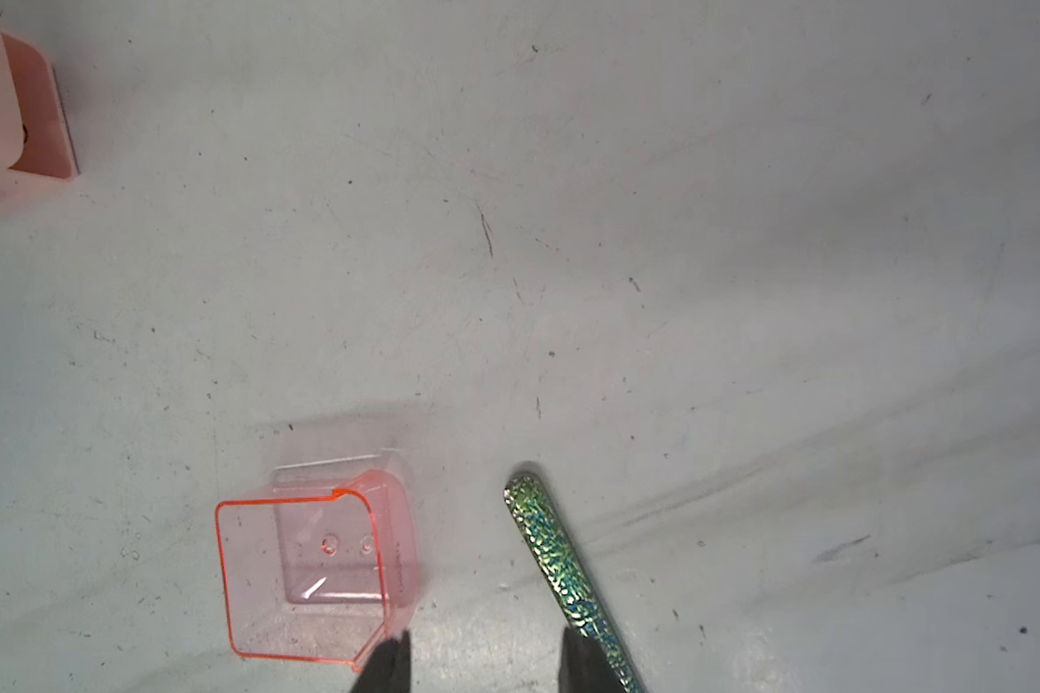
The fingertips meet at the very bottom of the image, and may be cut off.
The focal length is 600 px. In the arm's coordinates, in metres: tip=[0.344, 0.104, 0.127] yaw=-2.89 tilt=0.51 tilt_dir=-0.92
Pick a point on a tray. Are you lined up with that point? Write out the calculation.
Tray: pixel (316, 570)
Where the gripper would land: (559, 492)
Error right in the image: about -0.091 m
Error up in the image: about -0.034 m
Image right, in the arm's axes = (cos(yaw), sin(yaw)) = (cos(-2.89), sin(-2.89)) = (-0.969, -0.249)
Image up, in the arm's axes = (-sin(yaw), cos(yaw)) = (0.249, -0.969)
Move = error right * image right + error up * image up = -0.091 * (-0.969, -0.249) + (-0.034) * (0.249, -0.969) = (0.080, 0.056) m
Goal = tip + move = (0.344, 0.104) + (0.080, 0.056) = (0.424, 0.160) m
Length of the move = sqrt(0.080^2 + 0.056^2) = 0.098 m
Lined up (within 0.02 m)? 0.098 >= 0.02, so no
